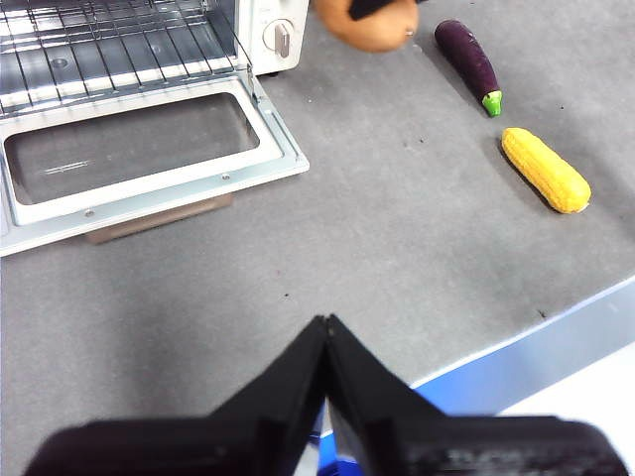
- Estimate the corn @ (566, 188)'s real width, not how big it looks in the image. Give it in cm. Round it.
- Around 4 cm
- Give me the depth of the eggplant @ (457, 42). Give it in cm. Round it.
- Around 64 cm
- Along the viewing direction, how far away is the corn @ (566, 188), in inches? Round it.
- Around 21 in
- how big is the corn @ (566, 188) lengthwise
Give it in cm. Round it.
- Around 14 cm
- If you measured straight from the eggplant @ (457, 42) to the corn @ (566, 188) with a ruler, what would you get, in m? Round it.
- Around 0.26 m
